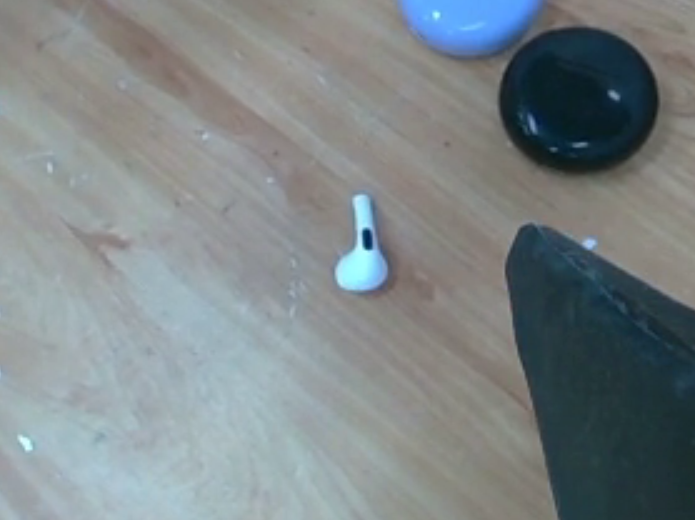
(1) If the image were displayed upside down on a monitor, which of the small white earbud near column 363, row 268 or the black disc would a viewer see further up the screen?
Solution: the small white earbud
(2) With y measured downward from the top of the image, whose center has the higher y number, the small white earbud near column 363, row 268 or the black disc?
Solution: the small white earbud
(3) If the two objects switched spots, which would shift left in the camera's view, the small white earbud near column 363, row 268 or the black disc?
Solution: the black disc
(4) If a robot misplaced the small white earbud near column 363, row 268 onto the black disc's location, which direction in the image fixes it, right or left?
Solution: left
